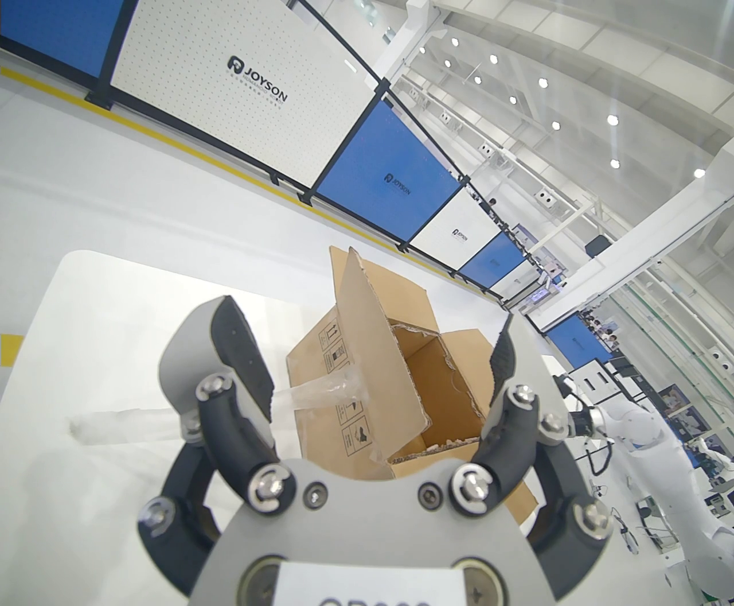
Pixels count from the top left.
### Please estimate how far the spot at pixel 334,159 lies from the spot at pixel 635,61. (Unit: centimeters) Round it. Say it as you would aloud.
five hundred twenty-eight centimetres

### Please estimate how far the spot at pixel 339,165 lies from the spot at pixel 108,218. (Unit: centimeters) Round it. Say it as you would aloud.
one hundred seventy-one centimetres

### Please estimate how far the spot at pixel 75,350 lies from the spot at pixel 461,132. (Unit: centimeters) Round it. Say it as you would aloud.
seven hundred seventy-three centimetres

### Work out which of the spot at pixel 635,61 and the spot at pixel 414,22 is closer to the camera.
the spot at pixel 635,61

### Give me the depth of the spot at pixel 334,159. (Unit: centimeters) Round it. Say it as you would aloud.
two hundred thirty centimetres

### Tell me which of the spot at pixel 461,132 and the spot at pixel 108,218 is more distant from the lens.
the spot at pixel 461,132

